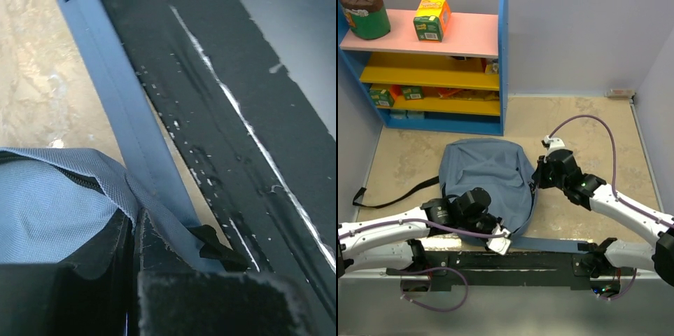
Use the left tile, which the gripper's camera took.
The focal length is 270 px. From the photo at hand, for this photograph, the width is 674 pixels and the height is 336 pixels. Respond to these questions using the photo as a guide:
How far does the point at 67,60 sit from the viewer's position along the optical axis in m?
0.29

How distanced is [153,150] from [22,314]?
231 millimetres

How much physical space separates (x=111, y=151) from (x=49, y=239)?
0.351 ft

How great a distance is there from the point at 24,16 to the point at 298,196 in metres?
0.35

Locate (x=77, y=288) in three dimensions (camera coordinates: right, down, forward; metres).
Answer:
(-0.014, 0.018, 0.040)

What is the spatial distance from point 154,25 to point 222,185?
16.5cm

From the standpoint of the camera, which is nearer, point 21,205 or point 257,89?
point 21,205

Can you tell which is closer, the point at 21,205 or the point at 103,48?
the point at 21,205

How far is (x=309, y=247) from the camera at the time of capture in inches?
8.66

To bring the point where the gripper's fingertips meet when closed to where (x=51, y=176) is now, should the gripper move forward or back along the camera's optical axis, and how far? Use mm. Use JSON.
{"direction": "forward", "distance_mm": 35}

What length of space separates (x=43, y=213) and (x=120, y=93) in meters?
0.14

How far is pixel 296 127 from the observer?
22.5 centimetres

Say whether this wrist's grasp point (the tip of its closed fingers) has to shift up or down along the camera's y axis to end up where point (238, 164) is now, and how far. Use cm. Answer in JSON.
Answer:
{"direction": "up", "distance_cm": 2.9}

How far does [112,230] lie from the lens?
0.349 feet

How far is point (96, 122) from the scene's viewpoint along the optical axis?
27.6 cm

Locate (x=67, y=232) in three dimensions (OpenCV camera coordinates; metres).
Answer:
(-0.072, 0.046, 0.189)

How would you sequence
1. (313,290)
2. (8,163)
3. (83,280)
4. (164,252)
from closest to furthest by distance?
1. (83,280)
2. (164,252)
3. (8,163)
4. (313,290)

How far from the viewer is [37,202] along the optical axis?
0.19 metres

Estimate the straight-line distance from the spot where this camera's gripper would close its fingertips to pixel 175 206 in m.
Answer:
0.10

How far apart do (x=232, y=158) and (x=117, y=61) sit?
0.15 meters

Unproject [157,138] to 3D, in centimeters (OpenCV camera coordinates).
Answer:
(-1.0, -2.8, 25.7)

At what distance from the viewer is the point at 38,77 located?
0.30 metres

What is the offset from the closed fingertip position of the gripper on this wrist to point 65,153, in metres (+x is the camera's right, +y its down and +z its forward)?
(-0.044, -0.034, 0.014)

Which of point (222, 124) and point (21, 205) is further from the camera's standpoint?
point (222, 124)

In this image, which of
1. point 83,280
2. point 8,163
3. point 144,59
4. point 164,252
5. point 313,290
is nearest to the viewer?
point 83,280

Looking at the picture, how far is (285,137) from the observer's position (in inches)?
8.94

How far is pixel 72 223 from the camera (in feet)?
0.61
